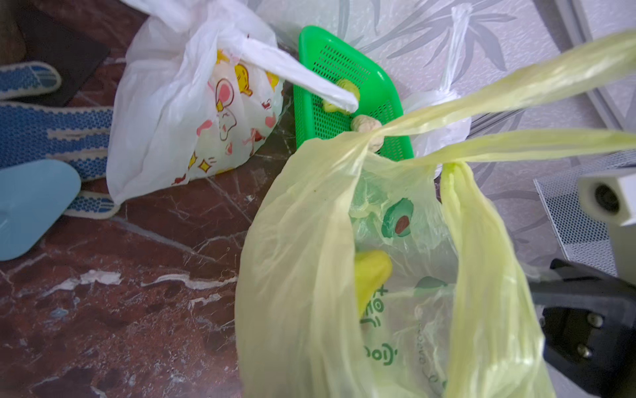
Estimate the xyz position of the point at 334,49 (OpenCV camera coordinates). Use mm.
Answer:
(37, -288, 464)

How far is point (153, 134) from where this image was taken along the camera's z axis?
0.674 feet

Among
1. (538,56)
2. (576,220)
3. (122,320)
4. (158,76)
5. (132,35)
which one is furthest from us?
(538,56)

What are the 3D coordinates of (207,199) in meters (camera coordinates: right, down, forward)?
(-0.152, 0.003, 0.311)

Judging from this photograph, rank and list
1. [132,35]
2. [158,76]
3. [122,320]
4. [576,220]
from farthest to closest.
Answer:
1. [576,220]
2. [132,35]
3. [122,320]
4. [158,76]

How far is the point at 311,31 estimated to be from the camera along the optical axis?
417 millimetres

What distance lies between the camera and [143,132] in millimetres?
204

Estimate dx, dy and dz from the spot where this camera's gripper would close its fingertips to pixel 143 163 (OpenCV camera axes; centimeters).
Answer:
(-16.8, -8.1, 12.0)

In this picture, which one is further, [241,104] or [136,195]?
[241,104]

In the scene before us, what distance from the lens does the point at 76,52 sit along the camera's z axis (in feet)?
0.907

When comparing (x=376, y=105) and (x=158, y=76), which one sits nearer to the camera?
(x=158, y=76)

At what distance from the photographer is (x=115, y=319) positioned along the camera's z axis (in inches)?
8.92

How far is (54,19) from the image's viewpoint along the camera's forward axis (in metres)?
0.276

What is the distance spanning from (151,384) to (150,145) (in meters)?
0.224

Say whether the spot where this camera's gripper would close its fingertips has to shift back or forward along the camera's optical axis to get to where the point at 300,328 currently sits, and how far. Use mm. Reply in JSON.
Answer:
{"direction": "back", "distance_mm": 26}

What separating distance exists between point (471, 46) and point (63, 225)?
847 mm

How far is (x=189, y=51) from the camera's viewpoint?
197 millimetres

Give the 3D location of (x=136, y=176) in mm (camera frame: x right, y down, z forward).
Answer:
(-177, -19, 220)

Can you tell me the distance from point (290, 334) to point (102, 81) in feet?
1.265

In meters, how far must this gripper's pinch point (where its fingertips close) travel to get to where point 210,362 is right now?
0.241

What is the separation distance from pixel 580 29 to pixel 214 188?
857 millimetres

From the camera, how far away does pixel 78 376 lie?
203 mm

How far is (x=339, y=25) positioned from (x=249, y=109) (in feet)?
1.204

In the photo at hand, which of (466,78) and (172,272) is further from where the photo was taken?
(466,78)

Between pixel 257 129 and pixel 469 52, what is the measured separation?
2.032 ft

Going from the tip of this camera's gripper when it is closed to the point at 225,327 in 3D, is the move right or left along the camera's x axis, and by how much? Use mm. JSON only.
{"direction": "left", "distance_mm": 114}

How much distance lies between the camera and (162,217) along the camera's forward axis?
27.6 cm
